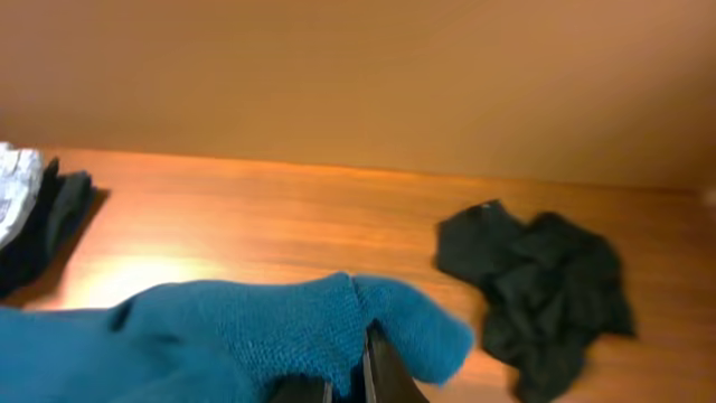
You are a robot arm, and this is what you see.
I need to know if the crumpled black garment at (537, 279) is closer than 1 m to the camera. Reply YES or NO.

YES

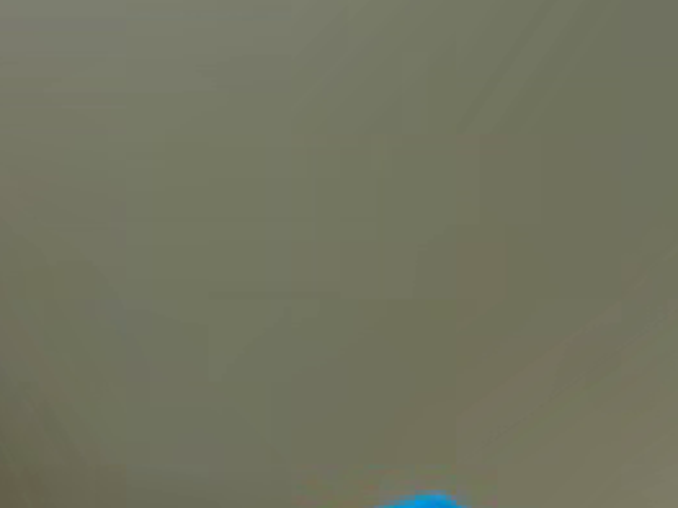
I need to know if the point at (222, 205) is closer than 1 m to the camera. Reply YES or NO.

YES

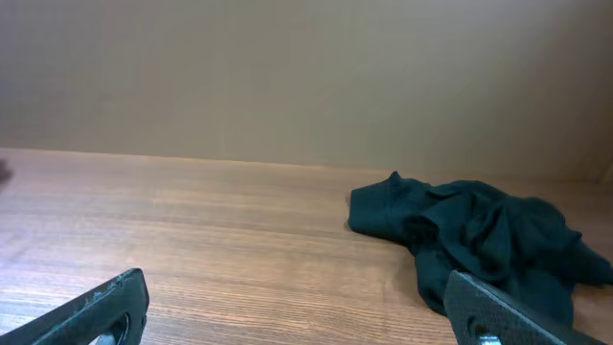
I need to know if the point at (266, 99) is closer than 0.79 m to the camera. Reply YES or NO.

YES

